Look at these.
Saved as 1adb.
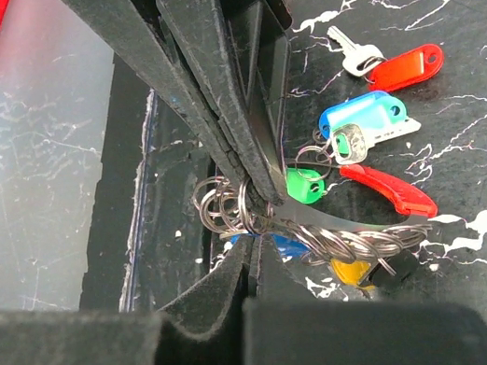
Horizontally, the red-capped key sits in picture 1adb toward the right.
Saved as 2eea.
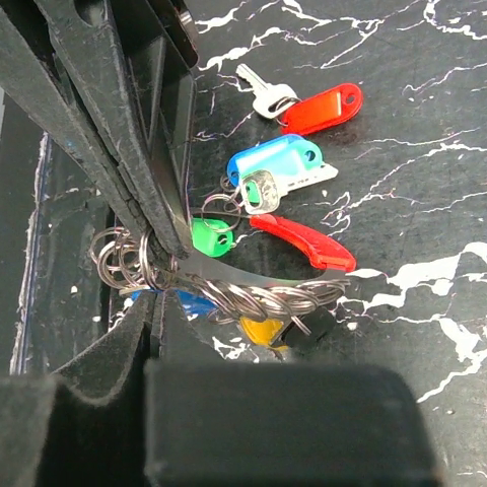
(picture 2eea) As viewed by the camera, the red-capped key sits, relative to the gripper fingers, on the right.
